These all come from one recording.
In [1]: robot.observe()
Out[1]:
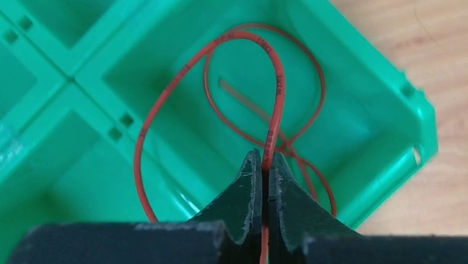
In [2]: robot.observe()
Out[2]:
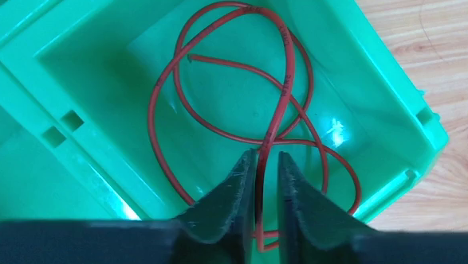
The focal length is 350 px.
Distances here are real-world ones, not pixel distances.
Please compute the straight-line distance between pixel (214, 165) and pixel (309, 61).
8.9 cm.

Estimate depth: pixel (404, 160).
18.3 cm.

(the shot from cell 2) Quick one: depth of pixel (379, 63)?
13.7 cm.

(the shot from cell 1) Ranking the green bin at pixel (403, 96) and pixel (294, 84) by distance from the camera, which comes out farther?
Pixel (294, 84).

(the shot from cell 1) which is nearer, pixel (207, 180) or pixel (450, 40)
Pixel (207, 180).

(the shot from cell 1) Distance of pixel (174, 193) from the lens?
18.3 cm.

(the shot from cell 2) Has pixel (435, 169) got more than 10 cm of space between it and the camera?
Yes.

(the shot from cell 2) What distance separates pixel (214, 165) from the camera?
22.1 cm.

